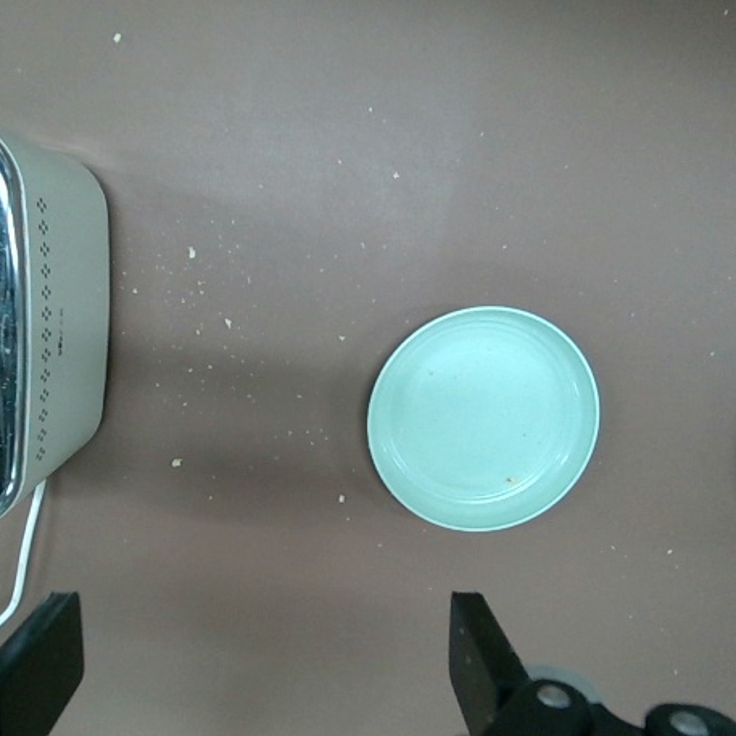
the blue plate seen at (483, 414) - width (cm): 20.0
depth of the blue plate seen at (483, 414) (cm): 55.1
